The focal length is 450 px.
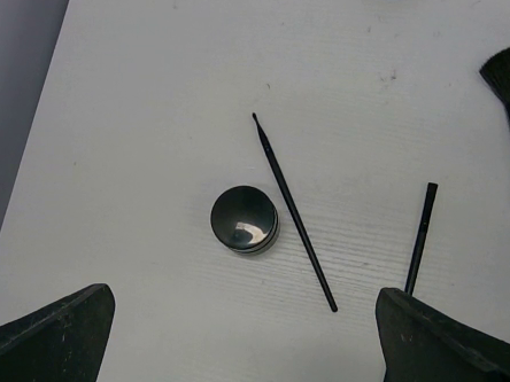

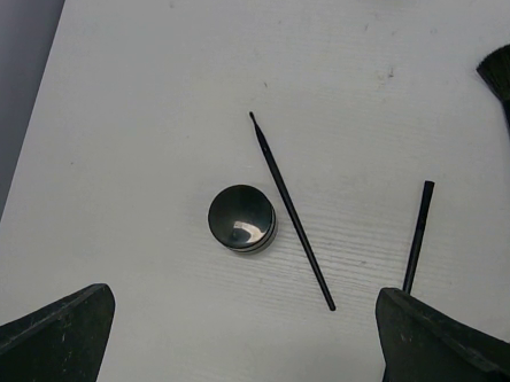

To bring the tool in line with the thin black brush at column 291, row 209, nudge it right.
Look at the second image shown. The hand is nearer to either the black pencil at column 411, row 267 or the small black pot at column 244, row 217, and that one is the small black pot.
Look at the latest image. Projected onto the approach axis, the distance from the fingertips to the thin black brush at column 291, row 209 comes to 148 millimeters.
